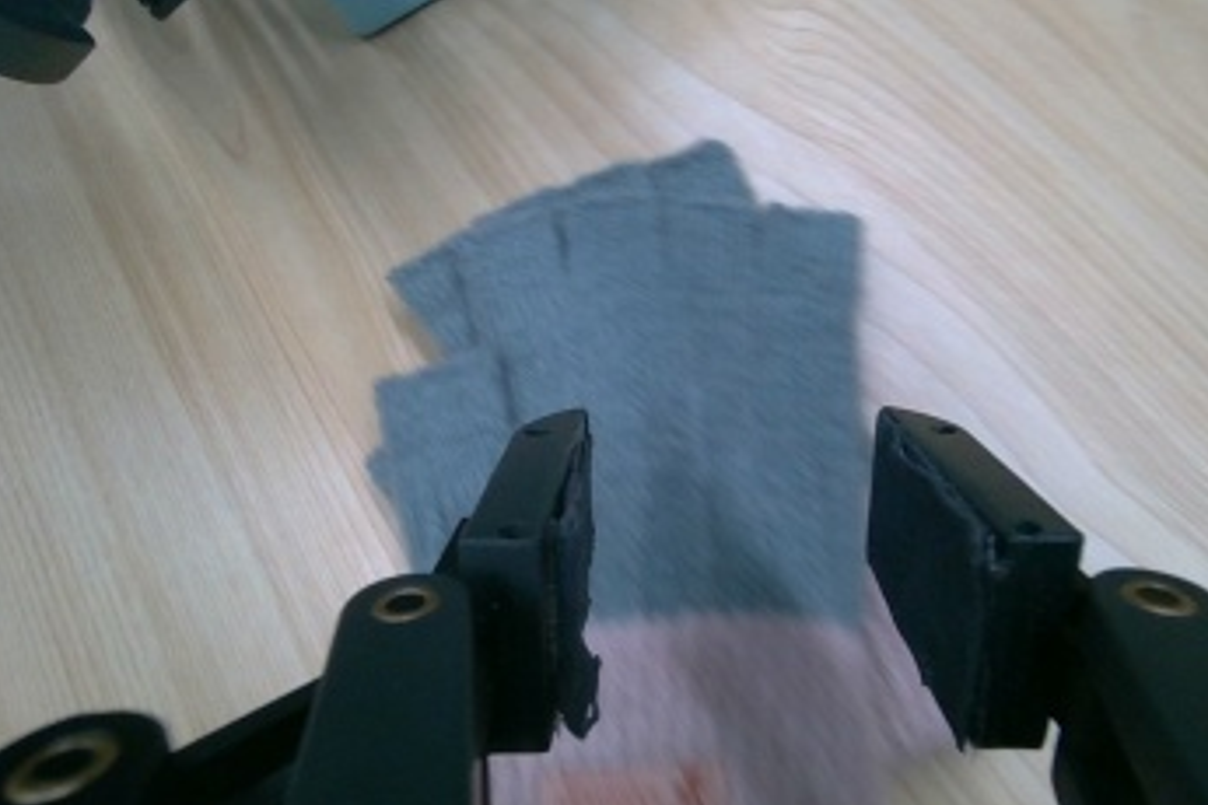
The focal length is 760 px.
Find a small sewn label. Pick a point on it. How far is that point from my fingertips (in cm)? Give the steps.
Where the fingertips would meet: pixel (727, 474), depth ≈ 11.2 cm
Small sewn label: pixel (614, 803), depth ≈ 15.1 cm
Ahead = object depth - fingertip depth = 15.1 - 11.2 = 3.9 cm
Right of the fingertips ≈ -1.9 cm
Down from the fingertips ≈ 6.9 cm
Straight-line distance = sqrt(ahead^2 + right^2 + down^2) = sqrt(3.9^2 + (-1.9)^2 + 6.9^2) = 8.2 cm
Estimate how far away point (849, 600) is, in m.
0.161
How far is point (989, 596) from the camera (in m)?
0.072
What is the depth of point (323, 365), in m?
0.188
